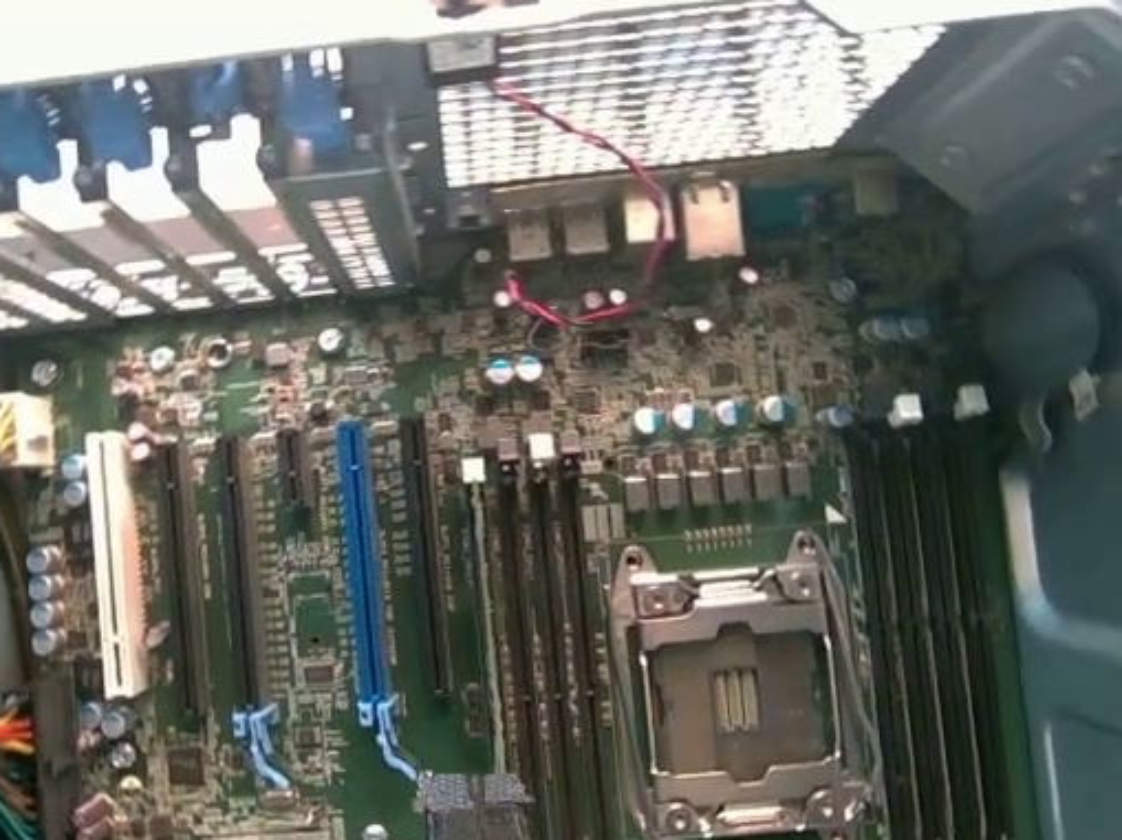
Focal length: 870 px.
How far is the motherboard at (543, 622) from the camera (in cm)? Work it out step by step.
True size ~ 30.8 cm
Edge pixels: (75, 676), (1005, 569)
Size in the image = sqrt((1005 - 75)**2 + (676 - 569)**2) = 936 px
Depth = focal length * true size / size in the image = 870 * 30.8 / 936 = 28.6 cm
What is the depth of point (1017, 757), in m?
0.28
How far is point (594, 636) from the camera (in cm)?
28.3
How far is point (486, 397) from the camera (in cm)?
29.1
